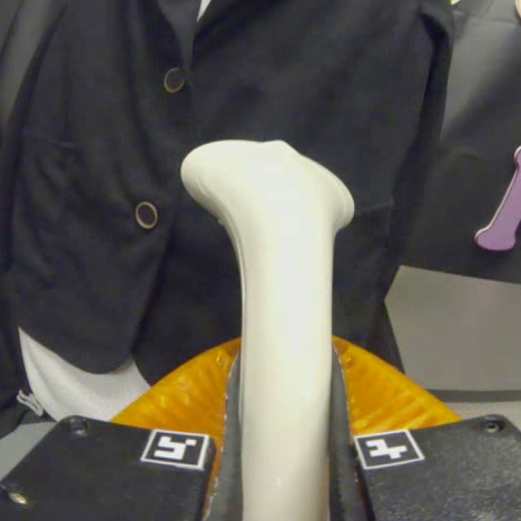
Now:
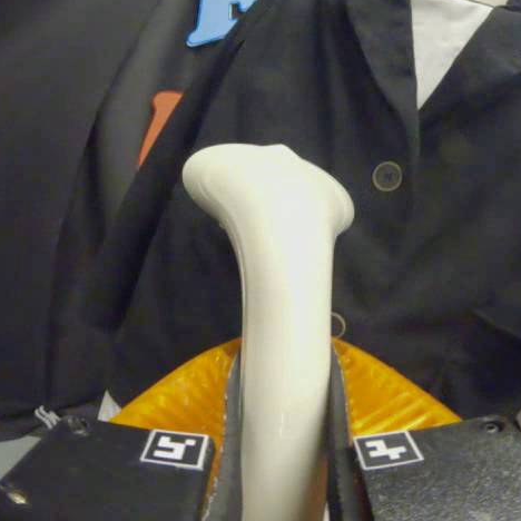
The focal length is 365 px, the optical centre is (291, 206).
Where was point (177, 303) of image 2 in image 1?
[39, 217]
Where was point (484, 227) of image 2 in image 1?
[263, 108]
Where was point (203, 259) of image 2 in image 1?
[49, 177]
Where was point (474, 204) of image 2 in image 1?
[251, 90]
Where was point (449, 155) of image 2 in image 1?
[225, 54]
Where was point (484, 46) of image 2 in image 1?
out of view
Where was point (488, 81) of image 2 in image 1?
out of view
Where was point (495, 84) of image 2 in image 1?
out of view
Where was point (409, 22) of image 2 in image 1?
out of view
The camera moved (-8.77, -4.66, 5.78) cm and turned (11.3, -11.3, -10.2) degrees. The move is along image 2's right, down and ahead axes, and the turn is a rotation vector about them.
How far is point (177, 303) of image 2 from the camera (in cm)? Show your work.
In image 1: (39, 217)
Lens distortion: too large to triangulate
Depth ≈ 24.2 cm
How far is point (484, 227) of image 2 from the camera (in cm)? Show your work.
In image 1: (263, 108)
Lens distortion: too large to triangulate
Depth ≈ 22.3 cm
